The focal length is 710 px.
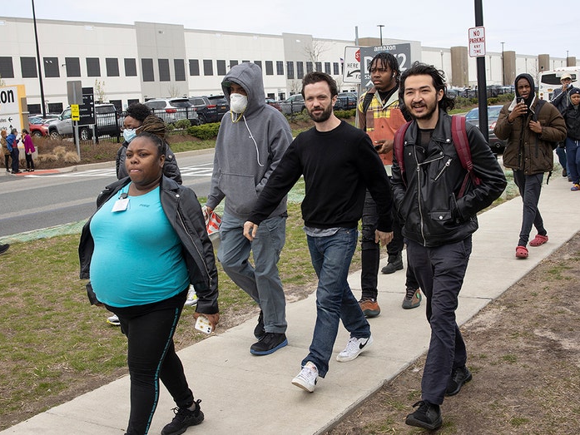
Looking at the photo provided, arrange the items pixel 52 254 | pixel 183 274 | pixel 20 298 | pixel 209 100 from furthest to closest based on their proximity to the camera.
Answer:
pixel 209 100 > pixel 52 254 > pixel 20 298 > pixel 183 274

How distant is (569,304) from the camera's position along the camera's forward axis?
5749mm

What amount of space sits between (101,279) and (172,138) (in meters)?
31.4

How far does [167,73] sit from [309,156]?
74475mm

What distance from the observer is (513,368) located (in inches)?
177

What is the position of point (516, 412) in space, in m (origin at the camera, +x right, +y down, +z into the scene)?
(1.23, 1.06, 3.86)

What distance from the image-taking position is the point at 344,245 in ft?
13.9

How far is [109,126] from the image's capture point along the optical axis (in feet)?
113

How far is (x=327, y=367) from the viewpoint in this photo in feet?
13.8

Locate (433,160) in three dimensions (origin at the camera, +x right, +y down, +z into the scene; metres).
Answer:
(0.77, -0.31, 3.80)

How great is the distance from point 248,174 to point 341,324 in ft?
5.23

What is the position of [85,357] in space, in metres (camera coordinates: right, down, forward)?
(-1.51, 1.03, 5.23)

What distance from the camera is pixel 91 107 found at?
1225 inches

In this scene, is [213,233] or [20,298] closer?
[213,233]

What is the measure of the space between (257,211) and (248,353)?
123cm

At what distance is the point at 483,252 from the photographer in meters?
7.85

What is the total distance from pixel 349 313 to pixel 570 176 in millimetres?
8837

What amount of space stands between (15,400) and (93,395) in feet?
1.72

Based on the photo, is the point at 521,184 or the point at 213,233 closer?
the point at 213,233

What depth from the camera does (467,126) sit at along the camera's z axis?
151 inches

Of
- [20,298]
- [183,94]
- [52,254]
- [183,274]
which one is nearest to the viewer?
[183,274]

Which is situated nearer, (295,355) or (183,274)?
(183,274)

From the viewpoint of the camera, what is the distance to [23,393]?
15.1 ft
